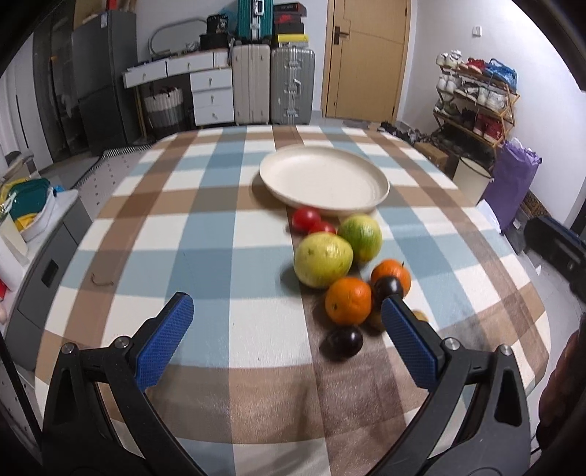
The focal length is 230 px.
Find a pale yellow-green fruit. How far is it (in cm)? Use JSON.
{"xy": [322, 257], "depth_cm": 20.9}
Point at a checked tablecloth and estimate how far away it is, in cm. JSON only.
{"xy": [205, 234], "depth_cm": 30.1}
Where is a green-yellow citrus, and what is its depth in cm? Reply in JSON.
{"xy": [360, 233], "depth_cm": 23.9}
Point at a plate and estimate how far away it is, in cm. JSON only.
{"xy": [323, 179], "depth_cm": 40.8}
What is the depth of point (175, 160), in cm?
47.3
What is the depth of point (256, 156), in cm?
48.5
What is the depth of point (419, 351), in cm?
6.8
